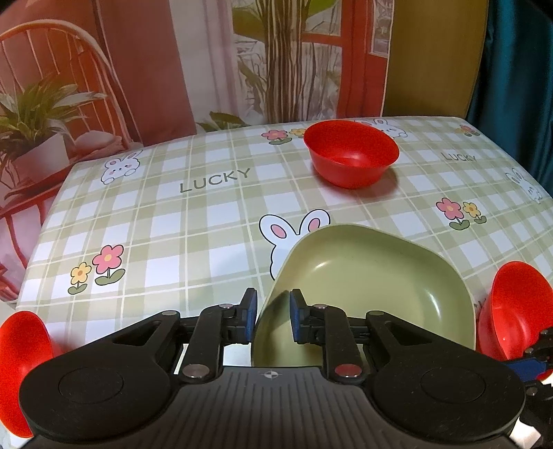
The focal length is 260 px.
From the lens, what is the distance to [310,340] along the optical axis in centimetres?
10.2

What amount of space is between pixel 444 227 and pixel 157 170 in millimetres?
388

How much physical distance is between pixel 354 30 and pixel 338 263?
433mm

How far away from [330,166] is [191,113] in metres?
0.305

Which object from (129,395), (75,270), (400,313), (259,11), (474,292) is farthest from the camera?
(259,11)

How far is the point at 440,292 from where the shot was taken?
16.2cm

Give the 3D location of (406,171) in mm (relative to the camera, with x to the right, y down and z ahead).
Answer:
(191, -88, 324)

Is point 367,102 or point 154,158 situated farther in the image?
point 367,102

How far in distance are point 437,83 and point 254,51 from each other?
433 mm

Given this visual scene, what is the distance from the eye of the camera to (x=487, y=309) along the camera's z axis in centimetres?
15.7

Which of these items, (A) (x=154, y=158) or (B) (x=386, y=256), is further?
(A) (x=154, y=158)

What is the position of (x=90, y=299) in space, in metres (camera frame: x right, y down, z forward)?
(-0.181, 0.067, 0.207)

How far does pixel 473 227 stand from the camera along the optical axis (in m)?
0.252

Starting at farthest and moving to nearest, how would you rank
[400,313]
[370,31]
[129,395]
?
[370,31], [400,313], [129,395]

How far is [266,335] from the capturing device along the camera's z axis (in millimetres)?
144

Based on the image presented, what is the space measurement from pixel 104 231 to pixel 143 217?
5.5 cm

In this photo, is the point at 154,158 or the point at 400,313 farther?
the point at 154,158

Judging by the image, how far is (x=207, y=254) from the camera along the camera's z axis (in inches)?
9.56

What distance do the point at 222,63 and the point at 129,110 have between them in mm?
184

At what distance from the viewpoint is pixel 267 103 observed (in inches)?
17.54

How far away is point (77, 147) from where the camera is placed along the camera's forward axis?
380 mm

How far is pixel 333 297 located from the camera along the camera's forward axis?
170mm

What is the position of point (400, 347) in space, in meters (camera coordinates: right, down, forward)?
(0.038, 0.034, 0.064)
